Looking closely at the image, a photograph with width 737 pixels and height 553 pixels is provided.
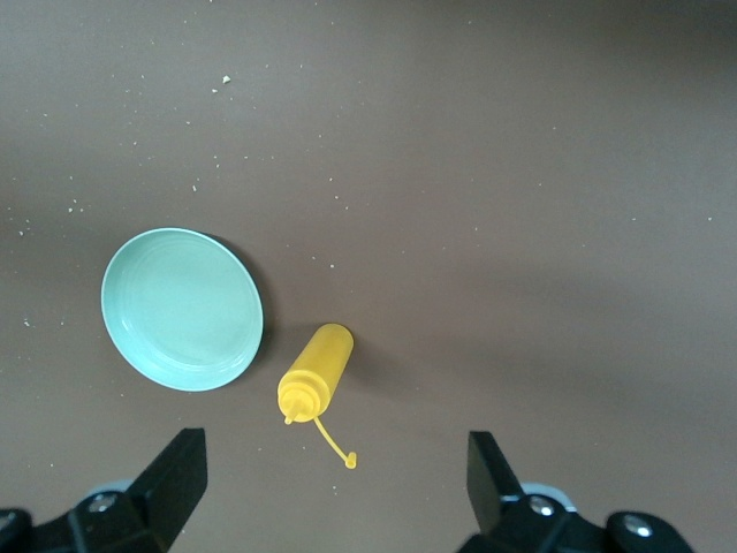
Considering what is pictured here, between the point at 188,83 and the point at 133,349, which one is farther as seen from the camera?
the point at 133,349

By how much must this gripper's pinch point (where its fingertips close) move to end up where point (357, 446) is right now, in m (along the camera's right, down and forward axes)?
(-0.007, 0.151, 0.393)

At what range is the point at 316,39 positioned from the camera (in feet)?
1.472

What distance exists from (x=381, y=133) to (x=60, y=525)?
425 mm

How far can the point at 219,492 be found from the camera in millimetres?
600

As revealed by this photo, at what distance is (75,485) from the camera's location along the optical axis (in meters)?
0.626

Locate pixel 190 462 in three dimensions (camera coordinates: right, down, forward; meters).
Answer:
(-0.055, 0.056, 0.136)

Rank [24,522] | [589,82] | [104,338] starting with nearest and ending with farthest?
[24,522] → [589,82] → [104,338]

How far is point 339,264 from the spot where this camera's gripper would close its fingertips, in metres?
0.348

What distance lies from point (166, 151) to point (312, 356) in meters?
0.284

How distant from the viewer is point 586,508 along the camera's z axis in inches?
21.28

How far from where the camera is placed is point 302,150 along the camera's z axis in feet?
1.565

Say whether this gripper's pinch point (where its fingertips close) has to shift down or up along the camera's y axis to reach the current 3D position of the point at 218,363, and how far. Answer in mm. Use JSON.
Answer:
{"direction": "down", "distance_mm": 44}

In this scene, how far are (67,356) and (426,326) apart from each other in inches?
18.37

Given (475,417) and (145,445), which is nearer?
(475,417)

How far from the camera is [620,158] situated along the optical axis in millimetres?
443

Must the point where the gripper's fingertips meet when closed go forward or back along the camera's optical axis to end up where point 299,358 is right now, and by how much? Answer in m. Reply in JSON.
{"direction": "forward", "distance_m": 0.268}

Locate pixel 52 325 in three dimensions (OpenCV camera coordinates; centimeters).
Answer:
(-41.0, 6.0, 56.7)

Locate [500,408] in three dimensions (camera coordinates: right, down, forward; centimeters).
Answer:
(15.1, 15.2, 52.0)

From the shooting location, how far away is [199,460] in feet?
0.474

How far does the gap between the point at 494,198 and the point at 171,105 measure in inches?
14.28

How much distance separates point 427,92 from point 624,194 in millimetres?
225

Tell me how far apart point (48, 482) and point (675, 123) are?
898 millimetres

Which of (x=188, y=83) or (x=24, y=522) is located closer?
(x=24, y=522)

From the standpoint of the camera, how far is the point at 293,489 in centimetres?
58.5

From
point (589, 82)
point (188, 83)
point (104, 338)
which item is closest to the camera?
point (589, 82)

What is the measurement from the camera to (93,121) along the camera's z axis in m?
0.496
